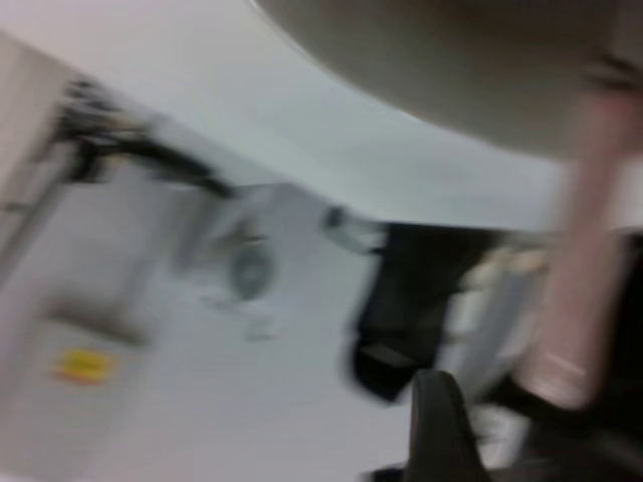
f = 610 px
(1) Which is the more faraway one, the point at (386,159) or the point at (304,451)?
Solution: The point at (304,451) is farther.
(2) What's the depth to the point at (142,359)?
Solution: I'd say 2.75 metres.
(3) So how far away from us is the point at (175,223) in this picture?
Solution: The camera is 2.74 metres from the point at (175,223).
(4) In this photo, does the point at (359,350) lie less than 0.57 metres from the point the shot was taken from? Reply YES or NO.
Solution: NO
